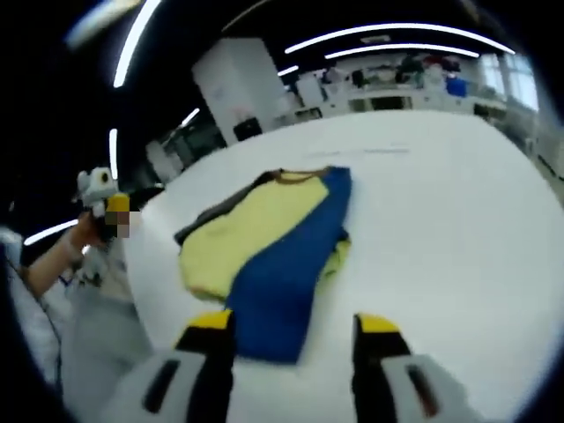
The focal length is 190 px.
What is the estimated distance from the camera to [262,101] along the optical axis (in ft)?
8.016

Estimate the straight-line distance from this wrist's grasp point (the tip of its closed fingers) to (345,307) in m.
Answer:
0.056

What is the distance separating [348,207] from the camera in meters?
0.268

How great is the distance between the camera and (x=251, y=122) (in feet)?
7.867

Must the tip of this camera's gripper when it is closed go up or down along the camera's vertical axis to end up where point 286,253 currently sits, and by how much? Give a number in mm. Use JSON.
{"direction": "up", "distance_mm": 26}

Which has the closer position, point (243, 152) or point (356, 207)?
point (356, 207)

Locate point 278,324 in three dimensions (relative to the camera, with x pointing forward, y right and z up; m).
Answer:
(0.151, -0.011, -0.088)

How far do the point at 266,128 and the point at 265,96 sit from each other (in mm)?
606

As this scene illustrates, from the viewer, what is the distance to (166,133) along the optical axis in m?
4.177

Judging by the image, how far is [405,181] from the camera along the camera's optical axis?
0.263 m

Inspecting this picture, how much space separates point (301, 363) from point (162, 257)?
1.378ft

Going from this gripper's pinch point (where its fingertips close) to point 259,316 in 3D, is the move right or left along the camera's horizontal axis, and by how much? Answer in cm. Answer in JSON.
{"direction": "left", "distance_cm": 4.0}

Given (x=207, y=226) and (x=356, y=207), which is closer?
(x=356, y=207)

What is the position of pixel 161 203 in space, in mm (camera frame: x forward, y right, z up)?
(943, -795, 149)

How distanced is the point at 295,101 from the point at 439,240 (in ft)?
9.323

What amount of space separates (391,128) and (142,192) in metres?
0.724

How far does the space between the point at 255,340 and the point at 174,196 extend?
99.3 centimetres

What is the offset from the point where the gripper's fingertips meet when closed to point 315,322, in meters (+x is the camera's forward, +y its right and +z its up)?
(0.031, 0.012, -0.036)

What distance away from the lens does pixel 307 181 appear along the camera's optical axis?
366mm

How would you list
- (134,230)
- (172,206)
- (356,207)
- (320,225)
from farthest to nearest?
(134,230) → (172,206) → (356,207) → (320,225)

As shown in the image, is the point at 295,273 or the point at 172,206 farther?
the point at 172,206

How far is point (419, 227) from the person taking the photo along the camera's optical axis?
0.189 meters

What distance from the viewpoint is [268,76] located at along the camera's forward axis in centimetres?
242.1

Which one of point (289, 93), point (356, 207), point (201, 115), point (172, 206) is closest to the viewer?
point (356, 207)

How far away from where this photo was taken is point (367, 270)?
180 millimetres

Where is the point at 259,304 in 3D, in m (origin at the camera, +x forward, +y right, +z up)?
(0.166, -0.029, -0.074)

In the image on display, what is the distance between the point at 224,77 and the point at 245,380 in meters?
3.336
